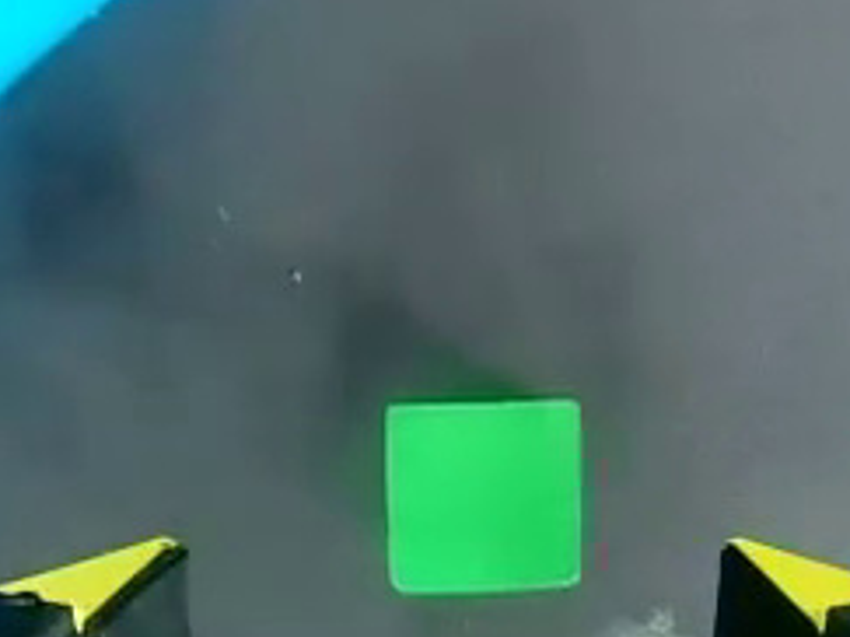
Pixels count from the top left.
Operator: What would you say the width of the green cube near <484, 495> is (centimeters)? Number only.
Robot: 2.9
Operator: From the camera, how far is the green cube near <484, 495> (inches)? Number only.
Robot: 4.2
